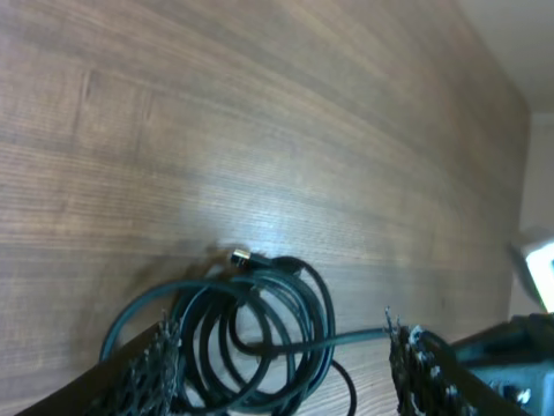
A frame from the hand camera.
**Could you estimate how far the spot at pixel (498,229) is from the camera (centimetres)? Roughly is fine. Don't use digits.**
seventy-five centimetres

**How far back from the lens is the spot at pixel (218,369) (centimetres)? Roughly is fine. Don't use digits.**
twenty-eight centimetres

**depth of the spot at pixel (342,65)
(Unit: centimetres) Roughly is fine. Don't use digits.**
thirty-six centimetres

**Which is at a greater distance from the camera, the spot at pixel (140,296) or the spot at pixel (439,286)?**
the spot at pixel (439,286)

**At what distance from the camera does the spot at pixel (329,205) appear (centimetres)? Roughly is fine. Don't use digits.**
thirty-seven centimetres

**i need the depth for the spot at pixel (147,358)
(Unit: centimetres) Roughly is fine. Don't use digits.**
eight centimetres

